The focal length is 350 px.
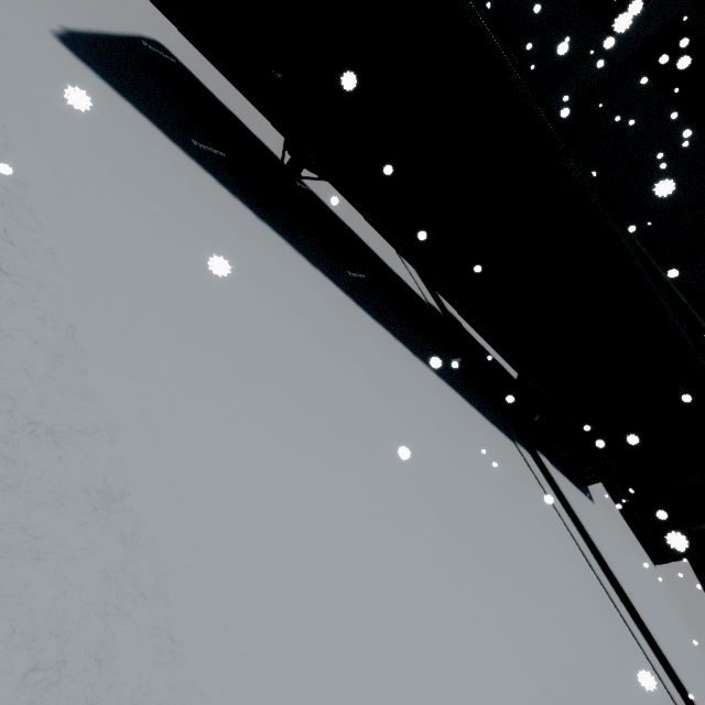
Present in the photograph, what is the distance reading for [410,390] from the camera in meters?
6.81

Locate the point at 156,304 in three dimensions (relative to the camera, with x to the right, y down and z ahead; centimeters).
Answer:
(-216, -53, 390)

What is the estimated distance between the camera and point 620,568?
354 inches

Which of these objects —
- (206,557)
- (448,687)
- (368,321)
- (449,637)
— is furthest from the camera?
(368,321)

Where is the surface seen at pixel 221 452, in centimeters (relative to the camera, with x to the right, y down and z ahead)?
(-131, 100, 355)

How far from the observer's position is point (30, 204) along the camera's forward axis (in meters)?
3.49

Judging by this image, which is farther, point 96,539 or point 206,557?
point 206,557

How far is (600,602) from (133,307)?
10704 millimetres

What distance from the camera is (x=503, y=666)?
15.6 ft

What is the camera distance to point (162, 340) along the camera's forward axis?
12.2 feet

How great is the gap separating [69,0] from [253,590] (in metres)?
9.04

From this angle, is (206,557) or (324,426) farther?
(324,426)

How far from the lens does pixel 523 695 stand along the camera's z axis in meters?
4.71

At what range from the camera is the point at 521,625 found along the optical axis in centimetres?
546

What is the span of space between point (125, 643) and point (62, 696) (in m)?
0.35

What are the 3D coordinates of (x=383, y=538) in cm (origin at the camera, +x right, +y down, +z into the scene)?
(39, 233, 443)

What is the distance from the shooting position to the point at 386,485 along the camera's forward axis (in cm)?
497

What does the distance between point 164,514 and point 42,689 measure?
111 cm

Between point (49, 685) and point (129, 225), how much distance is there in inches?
164

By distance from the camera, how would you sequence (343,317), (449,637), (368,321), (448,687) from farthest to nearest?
(368,321) > (343,317) > (449,637) > (448,687)

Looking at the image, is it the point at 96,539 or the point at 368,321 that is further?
the point at 368,321

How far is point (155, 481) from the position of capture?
119 inches

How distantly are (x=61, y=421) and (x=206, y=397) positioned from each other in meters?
1.25
